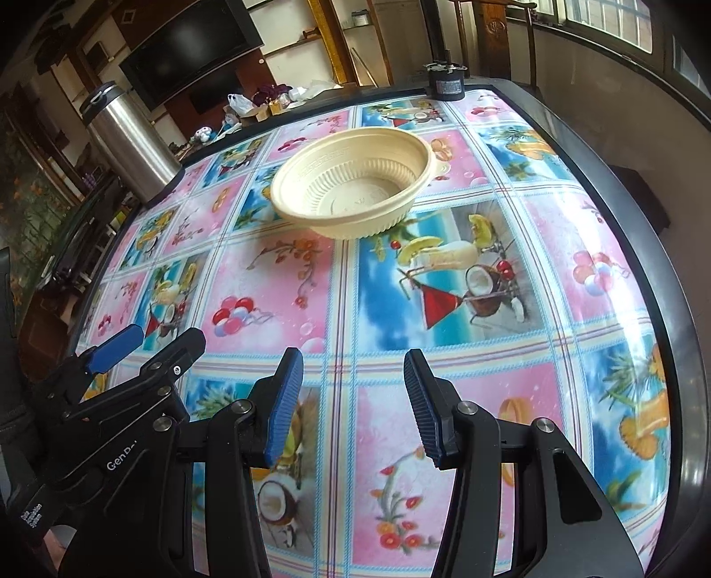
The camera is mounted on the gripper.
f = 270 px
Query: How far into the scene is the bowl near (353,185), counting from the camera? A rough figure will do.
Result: 265 millimetres
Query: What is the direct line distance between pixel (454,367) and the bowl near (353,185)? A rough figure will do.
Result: 199 millimetres
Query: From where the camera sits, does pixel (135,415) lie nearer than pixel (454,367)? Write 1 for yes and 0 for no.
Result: 1
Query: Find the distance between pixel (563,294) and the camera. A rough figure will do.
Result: 147 millimetres
